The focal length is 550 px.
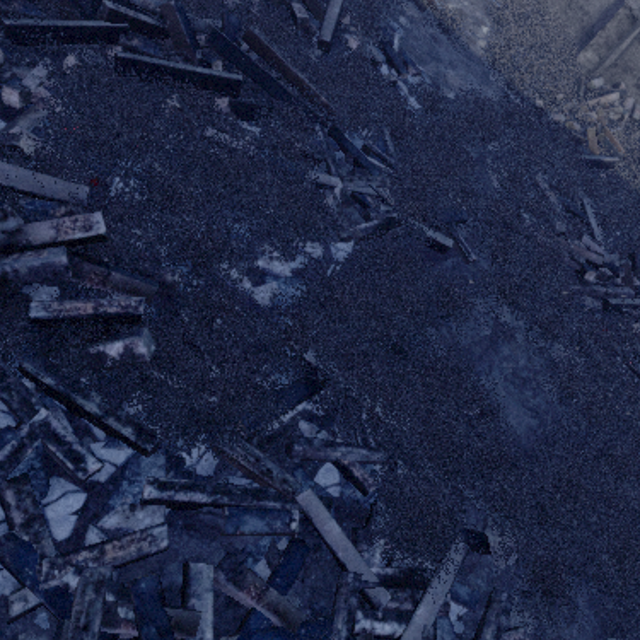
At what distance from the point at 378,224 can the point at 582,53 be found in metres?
11.1

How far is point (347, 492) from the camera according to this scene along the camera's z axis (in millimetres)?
5688

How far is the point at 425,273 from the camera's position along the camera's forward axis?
25.2 feet

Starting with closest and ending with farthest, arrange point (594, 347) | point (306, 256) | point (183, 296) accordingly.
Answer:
point (183, 296) → point (306, 256) → point (594, 347)

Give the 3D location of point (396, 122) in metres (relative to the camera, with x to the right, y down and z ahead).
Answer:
(1.33, -3.30, 9.10)

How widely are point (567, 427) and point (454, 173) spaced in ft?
14.9

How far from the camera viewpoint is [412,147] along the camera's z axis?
8.95 metres

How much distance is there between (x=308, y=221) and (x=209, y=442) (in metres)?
3.10

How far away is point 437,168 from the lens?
902 cm

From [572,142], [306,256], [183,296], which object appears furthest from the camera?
[572,142]

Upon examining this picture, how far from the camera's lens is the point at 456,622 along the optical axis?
545 cm

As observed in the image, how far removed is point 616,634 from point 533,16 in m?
15.6

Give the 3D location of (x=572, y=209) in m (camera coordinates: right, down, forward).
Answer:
(5.11, -2.23, 10.49)

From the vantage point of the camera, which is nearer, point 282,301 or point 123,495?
point 123,495

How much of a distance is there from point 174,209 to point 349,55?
502 cm

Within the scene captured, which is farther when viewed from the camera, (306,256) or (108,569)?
(306,256)

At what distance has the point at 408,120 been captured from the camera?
9.21 metres

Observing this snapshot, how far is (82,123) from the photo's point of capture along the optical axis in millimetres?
6673

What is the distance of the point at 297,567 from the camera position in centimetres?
502

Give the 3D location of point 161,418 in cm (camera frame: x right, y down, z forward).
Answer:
(-141, 91, 517)

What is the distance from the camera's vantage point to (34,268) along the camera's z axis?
16.6 feet

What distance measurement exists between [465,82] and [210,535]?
10666 millimetres
